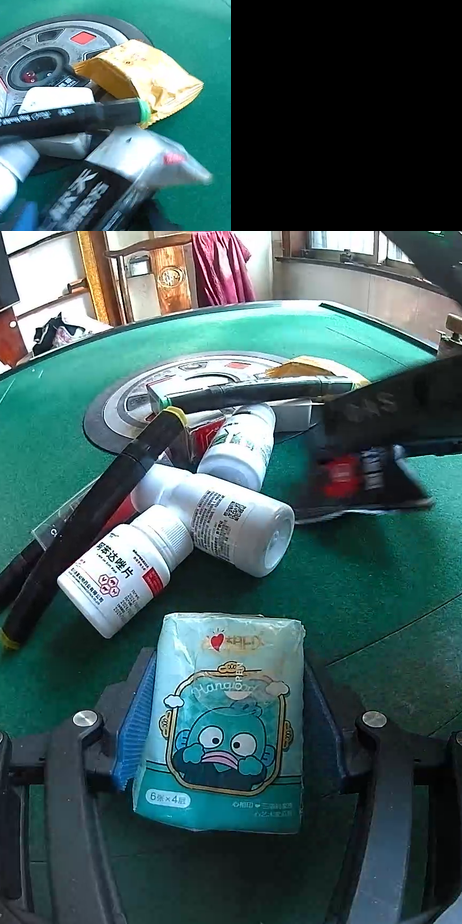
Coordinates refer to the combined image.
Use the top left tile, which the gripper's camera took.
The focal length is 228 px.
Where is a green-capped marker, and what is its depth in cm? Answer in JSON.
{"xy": [39, 123], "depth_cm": 12.7}
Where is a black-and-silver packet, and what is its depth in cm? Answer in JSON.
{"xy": [90, 218], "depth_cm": 9.9}
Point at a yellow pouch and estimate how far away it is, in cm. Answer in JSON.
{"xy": [145, 75], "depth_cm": 14.5}
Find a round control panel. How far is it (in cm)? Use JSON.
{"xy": [53, 61], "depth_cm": 22.1}
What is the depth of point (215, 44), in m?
0.194
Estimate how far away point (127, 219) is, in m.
0.108
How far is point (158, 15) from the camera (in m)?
0.240
